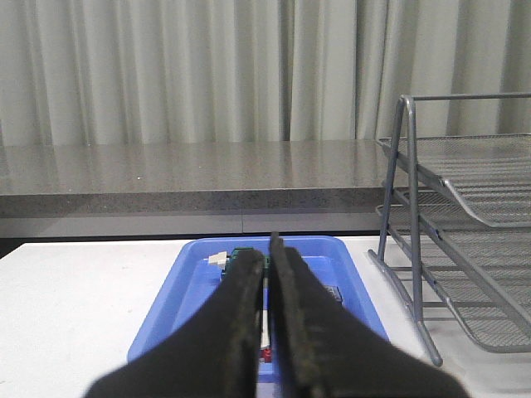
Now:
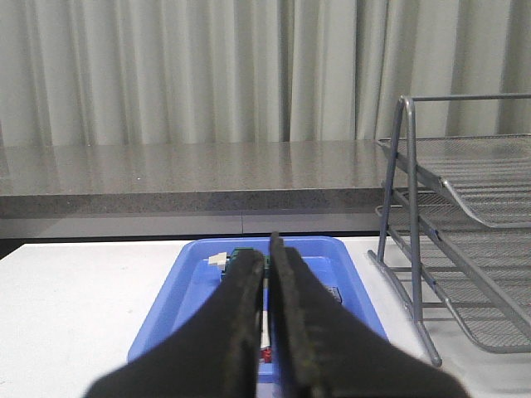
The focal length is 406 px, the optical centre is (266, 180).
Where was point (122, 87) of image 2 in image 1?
[122, 87]
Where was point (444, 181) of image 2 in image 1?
[444, 180]
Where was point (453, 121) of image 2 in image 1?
[453, 121]
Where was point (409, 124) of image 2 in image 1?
[410, 124]
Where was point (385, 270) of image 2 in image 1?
[385, 270]
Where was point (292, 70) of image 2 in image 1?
[292, 70]
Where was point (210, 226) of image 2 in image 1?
[210, 226]
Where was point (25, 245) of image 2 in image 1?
[24, 244]
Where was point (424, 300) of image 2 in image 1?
[424, 299]
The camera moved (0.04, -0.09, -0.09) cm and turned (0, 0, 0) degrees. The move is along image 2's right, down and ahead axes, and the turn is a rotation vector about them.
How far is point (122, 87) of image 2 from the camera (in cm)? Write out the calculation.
Same point in image 1: (122, 87)
Lens distortion: small
With the camera's turn undone = (122, 87) rotated by (0, 0, 0) degrees = (122, 87)
Disparity in x = 122 - 122 = 0 px, too small to triangulate
Depth ≈ 130.4 cm
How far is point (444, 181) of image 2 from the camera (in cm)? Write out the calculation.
Same point in image 1: (444, 180)
Lens distortion: small
With the camera's turn undone = (444, 180) rotated by (0, 0, 0) degrees = (444, 180)
Disparity in y = 180 - 181 = -1 px, too small to triangulate
Depth ≈ 39.9 cm
